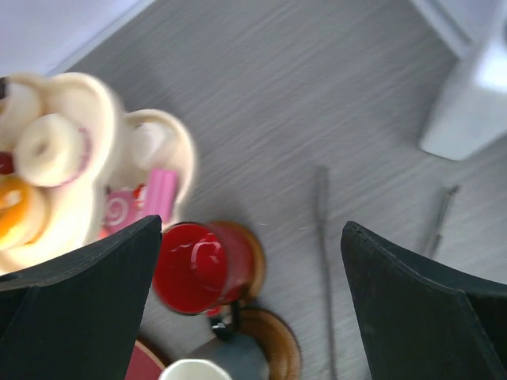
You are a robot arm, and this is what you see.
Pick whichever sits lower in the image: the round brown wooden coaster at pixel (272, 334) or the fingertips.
The round brown wooden coaster at pixel (272, 334)
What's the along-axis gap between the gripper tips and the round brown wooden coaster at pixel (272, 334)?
15 mm
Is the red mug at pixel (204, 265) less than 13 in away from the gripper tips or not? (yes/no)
Yes
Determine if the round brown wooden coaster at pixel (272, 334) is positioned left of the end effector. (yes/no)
No
